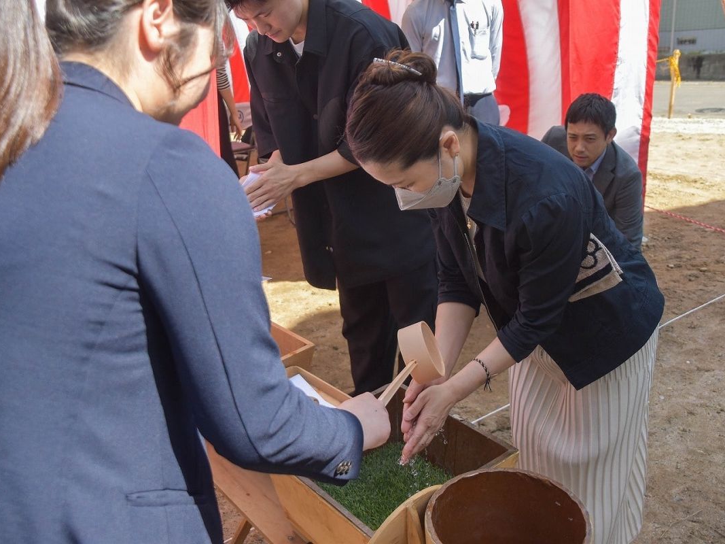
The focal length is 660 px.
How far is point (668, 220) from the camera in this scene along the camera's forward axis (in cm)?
582

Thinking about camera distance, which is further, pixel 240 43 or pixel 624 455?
pixel 240 43

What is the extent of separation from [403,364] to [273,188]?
1020 mm

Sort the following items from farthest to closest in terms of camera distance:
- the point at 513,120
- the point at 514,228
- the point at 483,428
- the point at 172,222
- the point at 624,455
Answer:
the point at 513,120 → the point at 483,428 → the point at 624,455 → the point at 514,228 → the point at 172,222

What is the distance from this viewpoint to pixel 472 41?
393 cm

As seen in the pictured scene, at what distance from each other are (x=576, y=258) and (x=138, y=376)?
100cm

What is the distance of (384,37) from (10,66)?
1579mm

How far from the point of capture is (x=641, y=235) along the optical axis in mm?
3223

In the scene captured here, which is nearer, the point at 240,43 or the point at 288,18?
the point at 288,18

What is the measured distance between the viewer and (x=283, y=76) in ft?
7.53

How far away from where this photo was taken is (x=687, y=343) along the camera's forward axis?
11.8 ft

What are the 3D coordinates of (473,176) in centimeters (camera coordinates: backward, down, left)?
(-157, -22, -26)

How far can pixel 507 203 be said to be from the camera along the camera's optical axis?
4.77 feet

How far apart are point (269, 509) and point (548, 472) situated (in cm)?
76

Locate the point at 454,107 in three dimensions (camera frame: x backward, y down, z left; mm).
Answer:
(-1510, -372, -209)

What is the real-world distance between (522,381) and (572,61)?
2980mm

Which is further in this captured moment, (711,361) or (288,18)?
(711,361)

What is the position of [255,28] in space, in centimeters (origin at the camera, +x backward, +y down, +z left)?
(-227, -83, 37)

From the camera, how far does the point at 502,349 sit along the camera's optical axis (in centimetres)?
155

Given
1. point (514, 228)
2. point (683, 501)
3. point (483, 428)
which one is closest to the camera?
point (514, 228)

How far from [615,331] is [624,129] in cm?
300

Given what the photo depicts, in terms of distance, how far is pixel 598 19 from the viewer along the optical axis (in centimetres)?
409

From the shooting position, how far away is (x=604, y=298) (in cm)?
158
